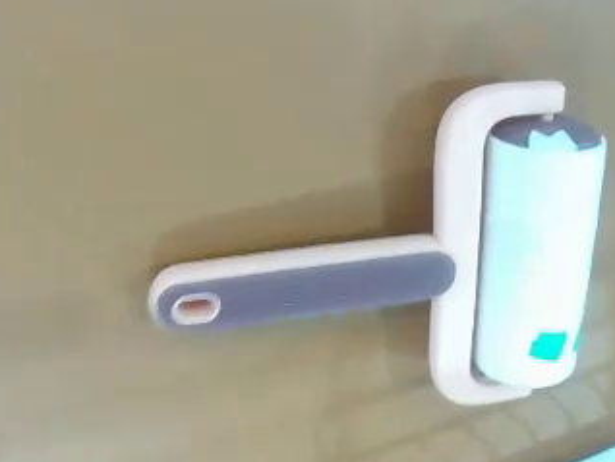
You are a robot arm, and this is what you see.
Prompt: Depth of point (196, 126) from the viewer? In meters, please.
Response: 0.241 m.

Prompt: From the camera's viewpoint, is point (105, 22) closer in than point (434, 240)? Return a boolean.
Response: True

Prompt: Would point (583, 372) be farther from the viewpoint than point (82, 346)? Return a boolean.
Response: True

